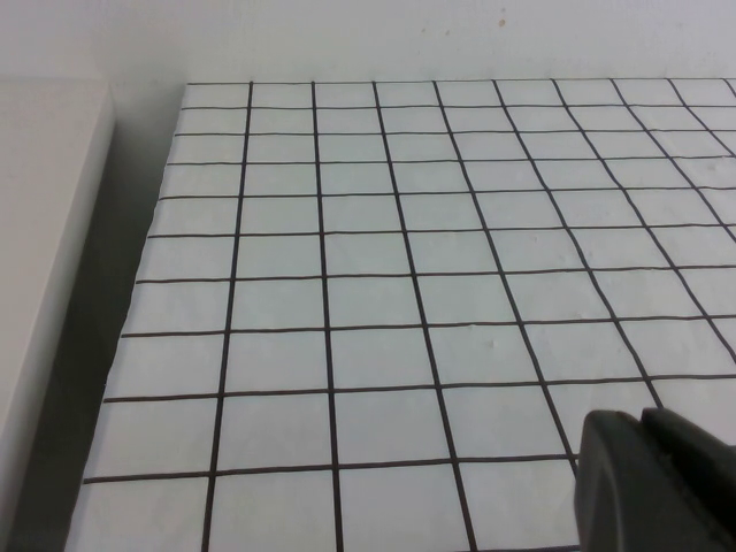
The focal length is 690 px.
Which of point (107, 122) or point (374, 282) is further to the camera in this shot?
point (107, 122)

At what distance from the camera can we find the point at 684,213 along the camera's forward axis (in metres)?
0.408

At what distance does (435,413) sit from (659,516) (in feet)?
0.705

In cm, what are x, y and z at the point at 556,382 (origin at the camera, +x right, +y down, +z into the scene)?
(8.5, 4.3, 30.8)

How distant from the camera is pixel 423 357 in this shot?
314 millimetres

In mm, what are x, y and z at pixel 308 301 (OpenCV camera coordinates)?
(-27, 8, 338)

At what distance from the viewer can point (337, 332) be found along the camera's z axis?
323 millimetres

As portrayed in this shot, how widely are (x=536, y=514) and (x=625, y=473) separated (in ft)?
0.605

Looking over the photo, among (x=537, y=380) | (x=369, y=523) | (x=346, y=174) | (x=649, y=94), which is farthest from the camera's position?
(x=649, y=94)

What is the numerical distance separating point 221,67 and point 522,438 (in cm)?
34.0

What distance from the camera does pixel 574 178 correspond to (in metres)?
0.429

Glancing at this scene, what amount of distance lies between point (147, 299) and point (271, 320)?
0.060 metres

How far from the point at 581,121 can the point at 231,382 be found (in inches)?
12.44

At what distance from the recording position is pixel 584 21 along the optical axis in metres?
0.502

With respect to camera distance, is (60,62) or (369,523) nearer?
(369,523)

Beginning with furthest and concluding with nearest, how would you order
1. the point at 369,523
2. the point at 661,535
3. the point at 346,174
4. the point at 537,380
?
1. the point at 346,174
2. the point at 537,380
3. the point at 369,523
4. the point at 661,535

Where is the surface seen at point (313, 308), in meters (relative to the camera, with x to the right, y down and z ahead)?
(-0.024, 0.012, 0.334)

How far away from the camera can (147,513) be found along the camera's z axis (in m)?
0.252

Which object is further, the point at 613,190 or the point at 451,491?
the point at 613,190

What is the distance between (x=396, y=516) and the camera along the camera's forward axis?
0.842 ft

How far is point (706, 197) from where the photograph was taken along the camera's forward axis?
0.421m

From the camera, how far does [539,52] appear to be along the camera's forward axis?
1.682 feet

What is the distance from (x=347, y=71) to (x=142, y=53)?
0.142 meters
